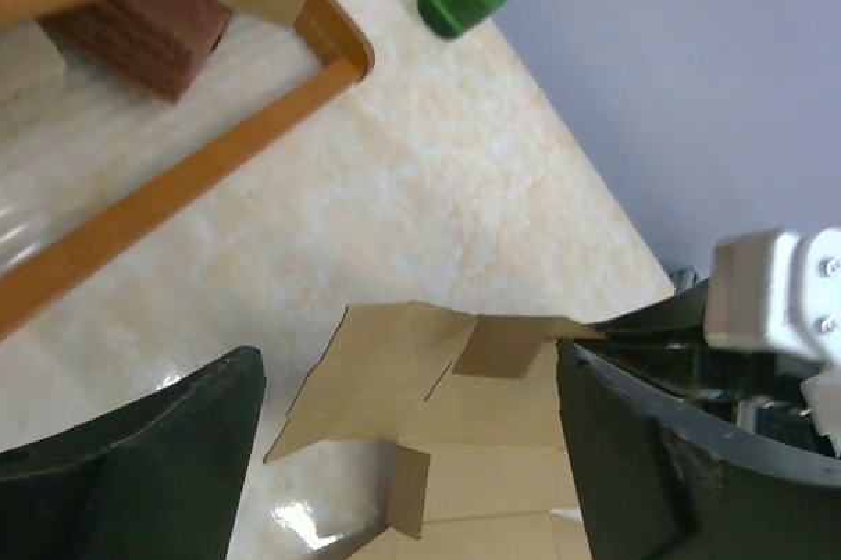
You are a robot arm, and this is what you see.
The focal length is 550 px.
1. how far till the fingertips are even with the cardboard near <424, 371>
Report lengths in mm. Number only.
76
